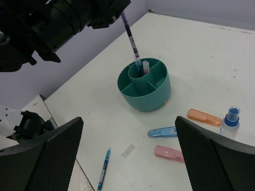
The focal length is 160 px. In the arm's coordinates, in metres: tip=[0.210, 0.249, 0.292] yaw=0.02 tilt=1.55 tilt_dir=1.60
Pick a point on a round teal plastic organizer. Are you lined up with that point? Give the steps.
Round teal plastic organizer: pixel (145, 85)
Where the gripper would land if it went straight down: (173, 177)
Error right in the picture: about -0.026 m
Error up in the picture: about 0.217 m
Picture right, in the arm's axes = (cos(yaw), sin(yaw)) = (cos(0.02), sin(0.02)) = (1.000, 0.020)
Picture up, in the arm's axes = (-sin(yaw), cos(yaw)) = (-0.020, 1.000)
Move = error right * picture right + error up * picture up = -0.026 * (1.000, 0.020) + 0.217 * (-0.020, 1.000) = (-0.030, 0.216) m
Goal = tip + move = (0.210, 0.249) + (-0.030, 0.216) = (0.180, 0.465) m
Distance to move = sqrt((-0.030)^2 + 0.216^2) = 0.218 m
Lined up (within 0.02 m)? 0.218 >= 0.02, so no
